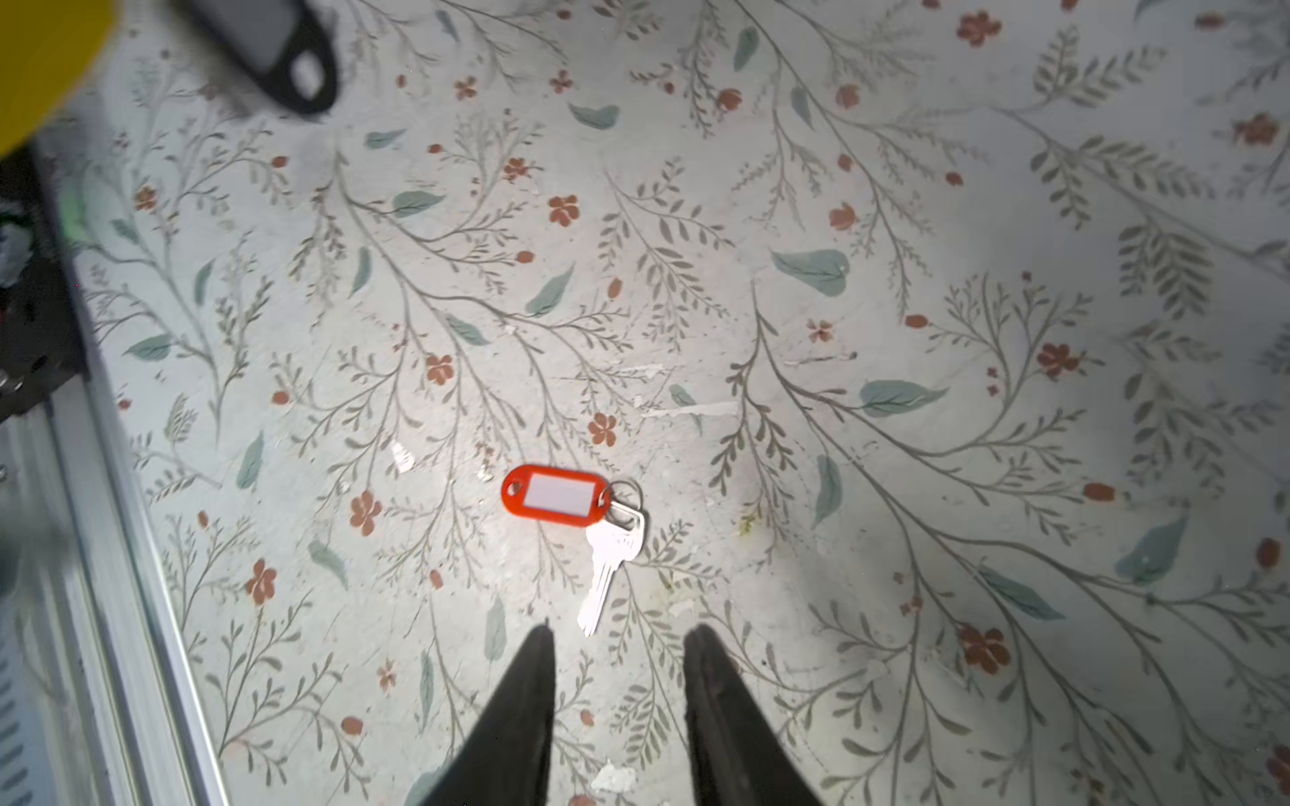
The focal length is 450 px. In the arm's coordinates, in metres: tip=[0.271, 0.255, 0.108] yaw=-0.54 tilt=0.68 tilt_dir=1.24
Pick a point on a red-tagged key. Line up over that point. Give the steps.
Red-tagged key: at (610, 558)
Spot straight below the gripper: (656, 569)
Error right in the picture ≈ -0.020 m
Error up in the picture ≈ 0.004 m
Picture right, in the arm's axes = (cos(yaw), sin(yaw)) = (cos(-0.54), sin(-0.54)) = (0.858, -0.514)
Picture up, in the arm's axes = (-sin(yaw), cos(yaw)) = (0.514, 0.858)
Move = error right × picture right + error up × picture up = -0.020 × (0.858, -0.514) + 0.004 × (0.514, 0.858) = (-0.015, 0.014) m
Target = tip + move = (0.271, 0.255) + (-0.015, 0.014) = (0.256, 0.269) m
Distance to move = √((-0.015)² + 0.014²) = 0.021 m
Lined up before moving (within 0.02 m)? 0.021 ≥ 0.02, so no
